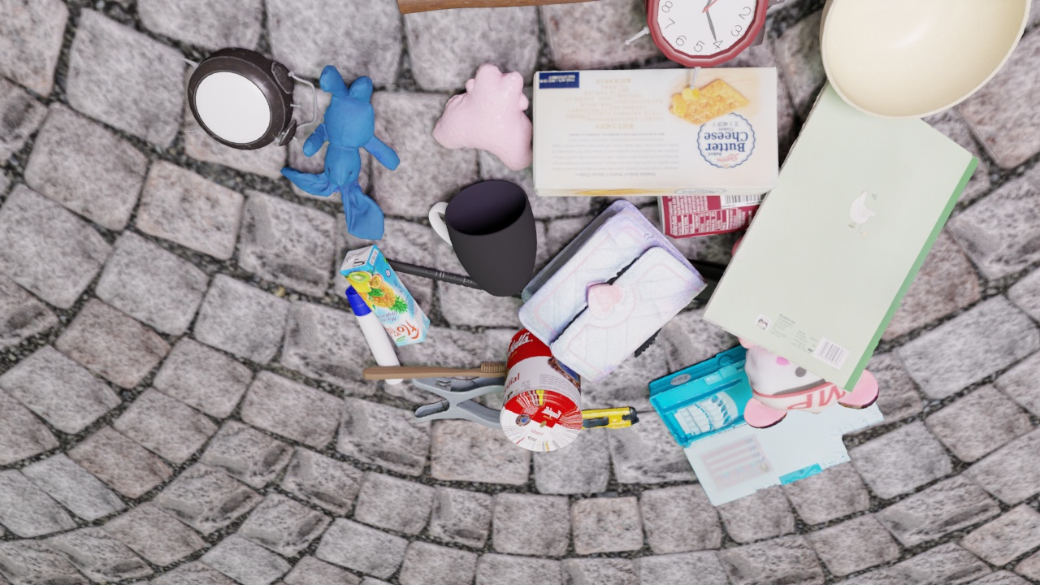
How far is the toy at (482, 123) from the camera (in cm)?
68.0
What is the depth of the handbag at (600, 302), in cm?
75.0
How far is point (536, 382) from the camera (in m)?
0.783
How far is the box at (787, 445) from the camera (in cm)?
87.0
